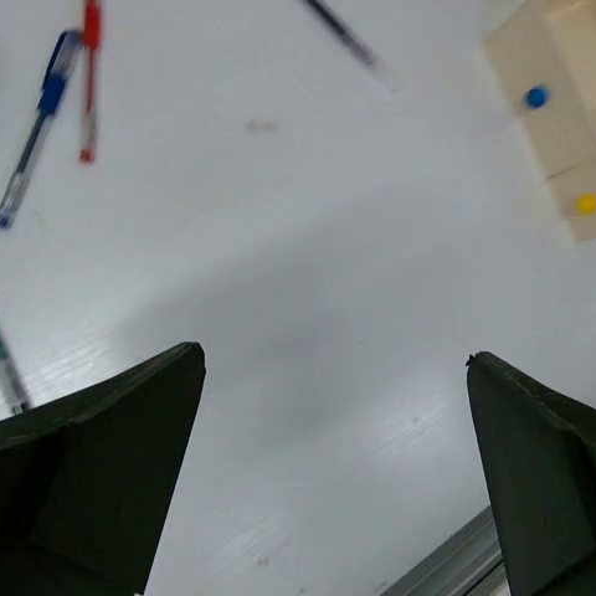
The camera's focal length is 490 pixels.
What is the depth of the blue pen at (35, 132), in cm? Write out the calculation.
True size: about 14.8 cm
Edge pixels: (0, 227), (74, 30)
Size in the image = sqrt((74 - 0)^2 + (227 - 30)^2) = 210 px
Depth = focal length * true size / size in the image = 490 * 14.8 / 210 = 34.5 cm
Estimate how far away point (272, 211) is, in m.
0.388
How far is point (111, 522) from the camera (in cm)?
9.5
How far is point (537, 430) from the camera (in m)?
0.093
